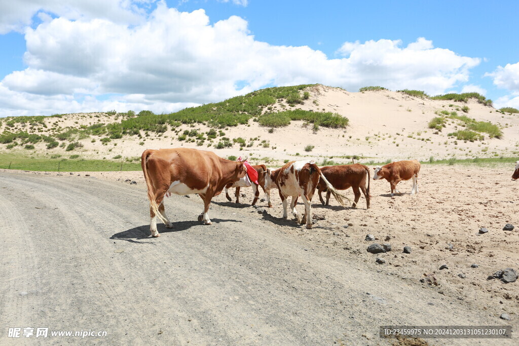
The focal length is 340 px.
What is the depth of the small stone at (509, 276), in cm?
565.2
